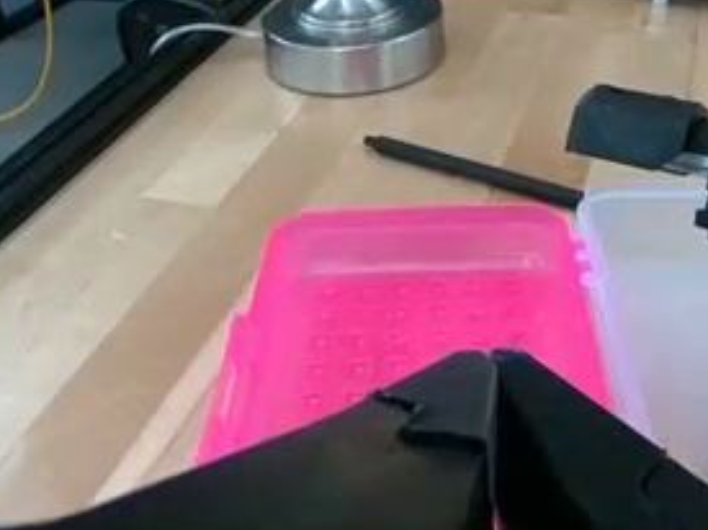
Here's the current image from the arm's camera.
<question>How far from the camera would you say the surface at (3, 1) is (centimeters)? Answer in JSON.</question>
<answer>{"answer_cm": 333.0}</answer>
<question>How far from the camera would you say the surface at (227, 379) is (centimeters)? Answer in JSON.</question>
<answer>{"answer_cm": 32.0}</answer>
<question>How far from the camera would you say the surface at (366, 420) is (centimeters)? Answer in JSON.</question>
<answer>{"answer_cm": 8.0}</answer>
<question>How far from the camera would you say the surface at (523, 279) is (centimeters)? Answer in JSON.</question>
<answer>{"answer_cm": 38.3}</answer>
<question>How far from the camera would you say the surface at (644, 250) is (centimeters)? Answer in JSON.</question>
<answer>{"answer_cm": 37.3}</answer>
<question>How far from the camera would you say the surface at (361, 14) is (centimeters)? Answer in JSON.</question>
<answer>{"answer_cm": 56.2}</answer>
